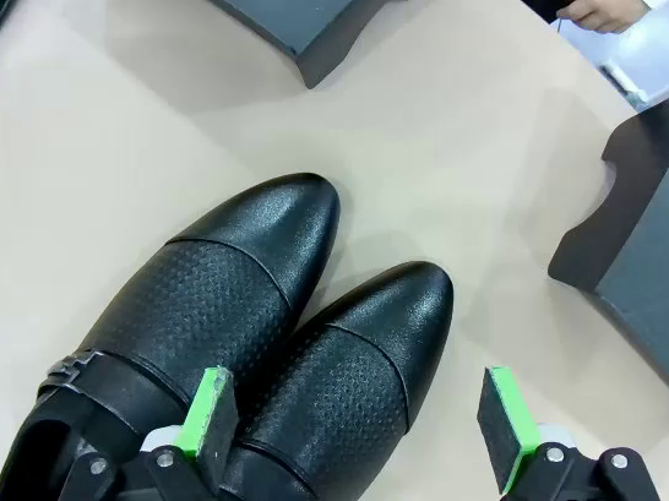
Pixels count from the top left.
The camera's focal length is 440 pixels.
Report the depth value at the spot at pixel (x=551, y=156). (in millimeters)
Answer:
304 mm.
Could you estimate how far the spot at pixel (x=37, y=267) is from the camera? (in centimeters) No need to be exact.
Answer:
24 cm.
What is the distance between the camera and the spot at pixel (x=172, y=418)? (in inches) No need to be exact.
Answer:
6 in.
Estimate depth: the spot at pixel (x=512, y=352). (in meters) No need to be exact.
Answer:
0.28 m.
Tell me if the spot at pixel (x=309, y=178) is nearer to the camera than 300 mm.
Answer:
Yes.
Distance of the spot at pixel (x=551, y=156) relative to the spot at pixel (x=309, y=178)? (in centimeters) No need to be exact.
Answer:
19 cm.
